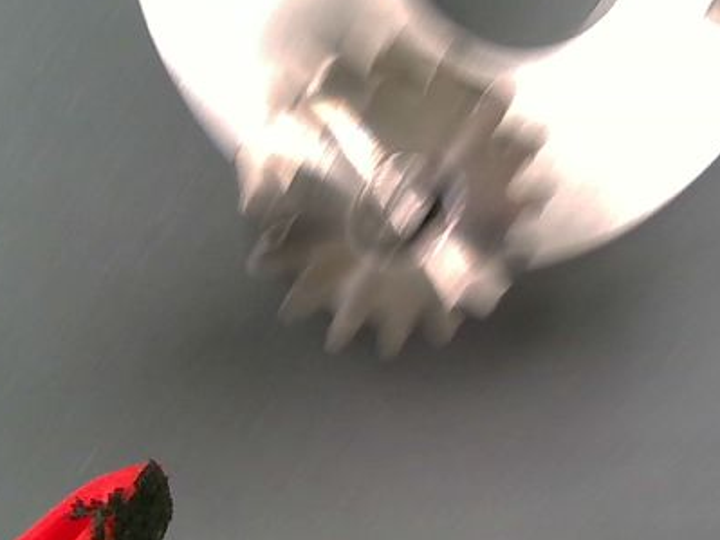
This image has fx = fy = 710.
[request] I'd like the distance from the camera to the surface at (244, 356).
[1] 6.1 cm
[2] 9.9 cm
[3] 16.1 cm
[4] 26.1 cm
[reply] [3]
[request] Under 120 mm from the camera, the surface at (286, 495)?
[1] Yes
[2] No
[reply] [2]
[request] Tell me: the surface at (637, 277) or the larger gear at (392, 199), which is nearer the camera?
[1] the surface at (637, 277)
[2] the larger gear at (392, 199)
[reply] [2]
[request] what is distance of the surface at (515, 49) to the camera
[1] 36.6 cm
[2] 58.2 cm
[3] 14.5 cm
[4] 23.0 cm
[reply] [3]
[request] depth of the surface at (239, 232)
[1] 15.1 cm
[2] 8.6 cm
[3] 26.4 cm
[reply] [1]
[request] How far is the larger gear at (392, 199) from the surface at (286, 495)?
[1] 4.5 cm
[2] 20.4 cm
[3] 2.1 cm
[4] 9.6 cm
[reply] [4]
